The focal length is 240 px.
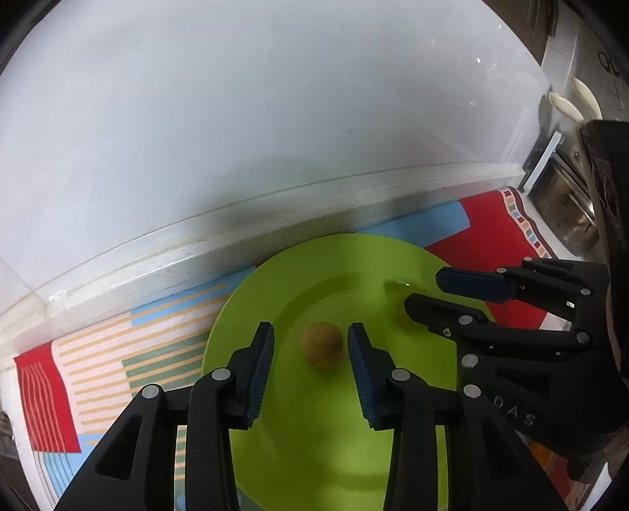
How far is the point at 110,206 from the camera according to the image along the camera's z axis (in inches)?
3.87

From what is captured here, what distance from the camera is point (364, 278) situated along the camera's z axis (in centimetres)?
17.8

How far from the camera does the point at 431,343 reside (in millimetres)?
158

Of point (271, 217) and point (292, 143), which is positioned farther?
point (271, 217)

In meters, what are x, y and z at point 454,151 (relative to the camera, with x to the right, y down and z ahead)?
(0.144, -0.110, 0.206)

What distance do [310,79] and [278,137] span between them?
38 mm

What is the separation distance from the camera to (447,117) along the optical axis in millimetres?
163

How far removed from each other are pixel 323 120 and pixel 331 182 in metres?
0.052

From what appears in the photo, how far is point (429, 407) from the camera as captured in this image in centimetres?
5.7

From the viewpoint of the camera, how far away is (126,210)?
0.350 ft

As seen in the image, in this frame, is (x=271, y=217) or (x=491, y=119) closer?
(x=271, y=217)

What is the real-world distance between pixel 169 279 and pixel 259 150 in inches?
4.03

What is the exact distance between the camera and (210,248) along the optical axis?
0.485ft

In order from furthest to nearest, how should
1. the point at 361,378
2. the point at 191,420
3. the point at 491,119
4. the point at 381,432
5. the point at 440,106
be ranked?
1. the point at 491,119
2. the point at 440,106
3. the point at 381,432
4. the point at 361,378
5. the point at 191,420

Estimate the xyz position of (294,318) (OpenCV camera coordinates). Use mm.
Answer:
(-14, 42, 157)

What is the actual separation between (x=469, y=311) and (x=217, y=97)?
0.161 m

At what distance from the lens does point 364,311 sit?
0.169m

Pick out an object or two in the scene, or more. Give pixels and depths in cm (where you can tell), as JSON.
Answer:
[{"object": "lime-green plate", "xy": [297, 446], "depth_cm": 11.0}, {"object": "small brownish round fruit", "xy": [321, 346], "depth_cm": 13.2}, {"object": "metal rack", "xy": [568, 205]}, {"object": "white ledge", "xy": [154, 268], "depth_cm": 13.4}]
